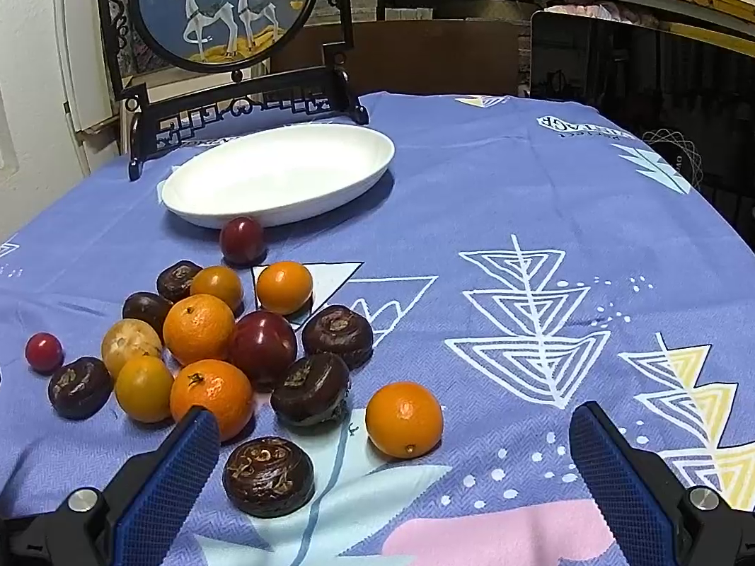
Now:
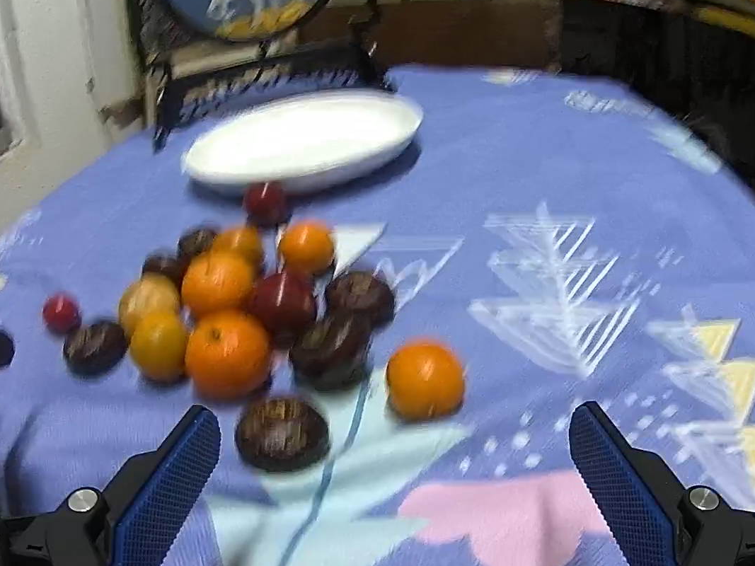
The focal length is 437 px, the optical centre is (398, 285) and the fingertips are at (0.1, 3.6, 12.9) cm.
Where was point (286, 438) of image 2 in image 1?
[273, 478]
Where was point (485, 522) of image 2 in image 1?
[467, 556]
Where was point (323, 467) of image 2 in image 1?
[309, 507]
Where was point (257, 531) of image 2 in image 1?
out of view
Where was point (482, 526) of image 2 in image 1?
[465, 560]
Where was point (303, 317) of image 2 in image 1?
[284, 358]
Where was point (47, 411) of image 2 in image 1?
[36, 451]
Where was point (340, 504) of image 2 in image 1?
[327, 543]
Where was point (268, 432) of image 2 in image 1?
[255, 473]
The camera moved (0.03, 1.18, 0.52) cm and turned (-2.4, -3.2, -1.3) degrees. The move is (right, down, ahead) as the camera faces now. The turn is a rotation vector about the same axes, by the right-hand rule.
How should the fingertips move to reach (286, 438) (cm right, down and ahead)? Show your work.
In image 1: (273, 478)
Lens distortion: too large to triangulate
Depth by eye ≈ 16.0 cm
Right of the camera ≈ -4.4 cm
Down from the camera ≈ 6.0 cm
From the fingertips = (right, down, depth) − fingertips = (-4.4, 6.0, 16.0) − (0.1, 3.6, 12.9) = (-4.5, 2.4, 3.1) cm
Would closing now pinch that exact spot? no
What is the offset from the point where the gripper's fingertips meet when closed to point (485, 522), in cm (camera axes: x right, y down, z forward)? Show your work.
In image 1: (467, 556)
Lens distortion: too large to triangulate
Depth by eye ≈ 14.1 cm
Right of the camera ≈ 3.2 cm
Down from the camera ≈ 8.7 cm
From the fingertips = (right, down, depth) − fingertips = (3.2, 8.7, 14.1) − (0.1, 3.6, 12.9) = (3.1, 5.1, 1.2) cm
Would closing now pinch that exact spot? no
